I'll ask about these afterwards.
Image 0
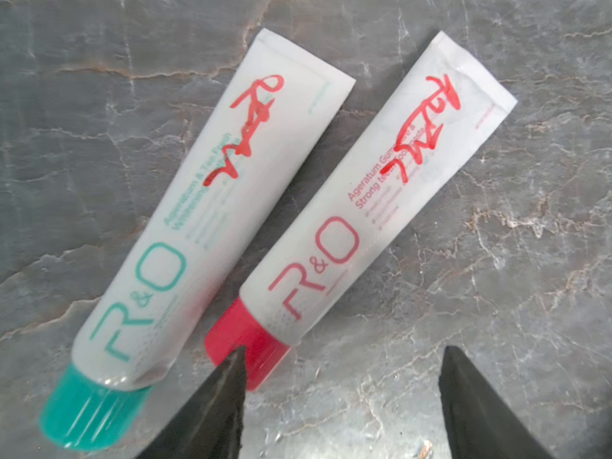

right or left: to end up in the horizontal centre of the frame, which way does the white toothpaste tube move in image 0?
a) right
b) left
b) left
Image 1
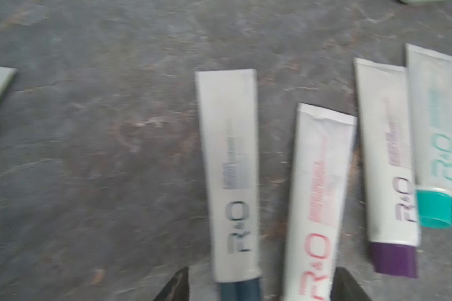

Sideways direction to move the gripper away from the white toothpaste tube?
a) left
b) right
a) left
